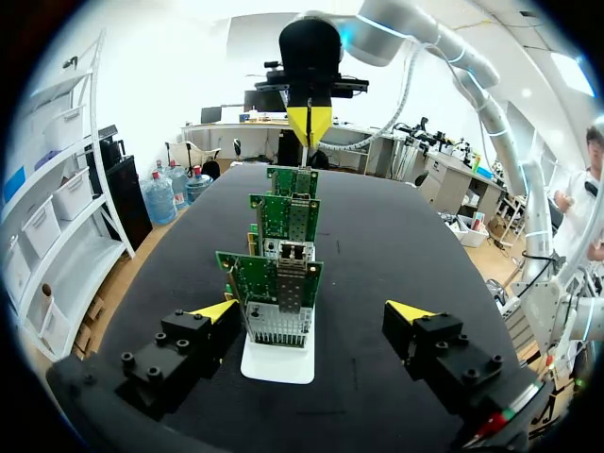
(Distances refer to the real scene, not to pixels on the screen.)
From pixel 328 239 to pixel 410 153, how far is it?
2329mm

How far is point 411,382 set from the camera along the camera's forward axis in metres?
0.165

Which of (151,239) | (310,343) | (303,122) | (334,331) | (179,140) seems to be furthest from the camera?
(179,140)

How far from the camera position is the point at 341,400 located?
153mm

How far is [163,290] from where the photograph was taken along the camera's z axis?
230mm

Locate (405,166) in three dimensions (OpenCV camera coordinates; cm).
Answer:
(119.9, -82.0, 224.3)

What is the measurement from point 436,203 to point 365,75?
2021mm

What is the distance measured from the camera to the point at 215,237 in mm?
344

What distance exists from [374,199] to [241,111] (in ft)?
9.483

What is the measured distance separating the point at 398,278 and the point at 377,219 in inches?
7.29

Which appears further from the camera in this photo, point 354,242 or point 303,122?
point 354,242

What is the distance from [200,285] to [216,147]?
324.3cm

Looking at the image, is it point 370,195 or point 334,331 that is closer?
point 334,331

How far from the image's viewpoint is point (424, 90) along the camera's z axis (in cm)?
203.9

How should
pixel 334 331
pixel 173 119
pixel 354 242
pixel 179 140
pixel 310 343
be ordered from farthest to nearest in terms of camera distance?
pixel 179 140 > pixel 173 119 > pixel 354 242 > pixel 334 331 > pixel 310 343

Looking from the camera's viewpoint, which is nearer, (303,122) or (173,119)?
(303,122)

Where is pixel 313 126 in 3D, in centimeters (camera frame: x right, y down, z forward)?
(0.2, -9.7, 16.8)

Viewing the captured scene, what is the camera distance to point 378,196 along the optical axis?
0.562m

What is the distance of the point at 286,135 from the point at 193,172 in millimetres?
1376

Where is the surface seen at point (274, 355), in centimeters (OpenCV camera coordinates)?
(-4.2, 13.9, 18.8)

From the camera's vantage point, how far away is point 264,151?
2.834m

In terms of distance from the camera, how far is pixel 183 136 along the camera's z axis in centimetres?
209.4

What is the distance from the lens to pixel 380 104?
2314 millimetres
